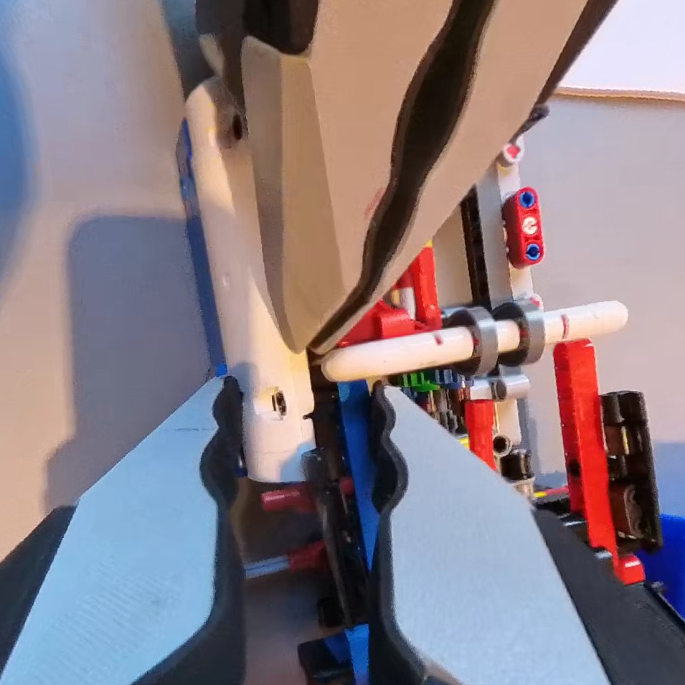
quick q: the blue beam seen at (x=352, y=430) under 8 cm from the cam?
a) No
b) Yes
a
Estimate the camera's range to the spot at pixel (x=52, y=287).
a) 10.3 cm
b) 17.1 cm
b
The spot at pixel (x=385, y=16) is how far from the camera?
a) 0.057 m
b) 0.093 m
b
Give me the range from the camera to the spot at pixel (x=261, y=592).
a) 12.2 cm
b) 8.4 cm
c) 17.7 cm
c
